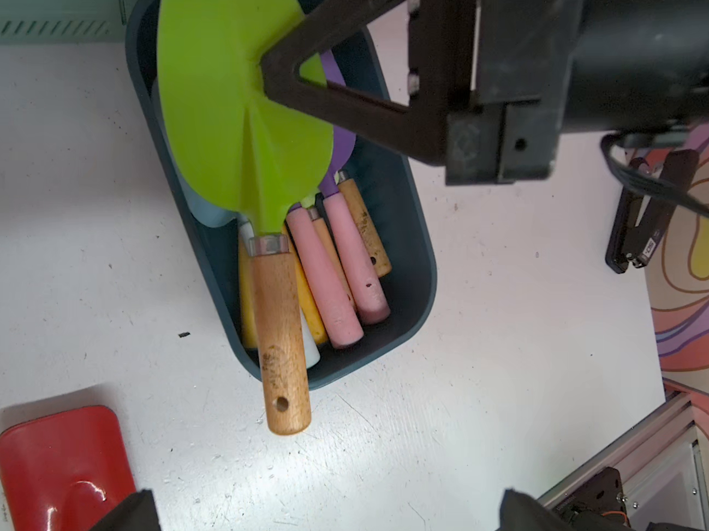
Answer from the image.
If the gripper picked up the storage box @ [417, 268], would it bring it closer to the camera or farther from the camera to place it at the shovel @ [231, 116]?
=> closer
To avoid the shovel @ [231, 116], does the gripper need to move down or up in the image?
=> down
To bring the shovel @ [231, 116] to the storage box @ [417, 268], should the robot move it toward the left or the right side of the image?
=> right
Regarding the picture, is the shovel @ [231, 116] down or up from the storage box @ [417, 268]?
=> up
